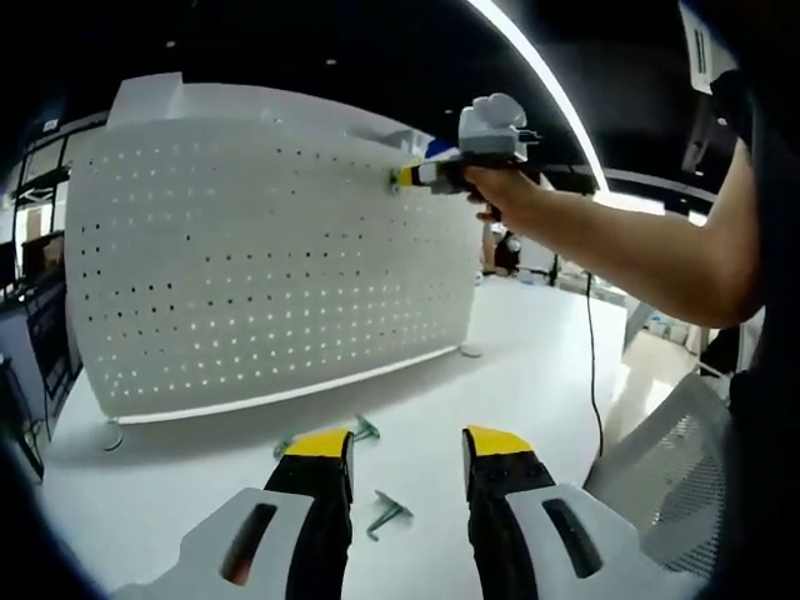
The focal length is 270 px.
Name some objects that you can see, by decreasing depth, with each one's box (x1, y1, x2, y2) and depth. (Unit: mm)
- green metal hook: [354, 415, 380, 441]; 306 mm
- green metal hook: [272, 435, 295, 460]; 251 mm
- green metal hook: [366, 490, 414, 541]; 197 mm

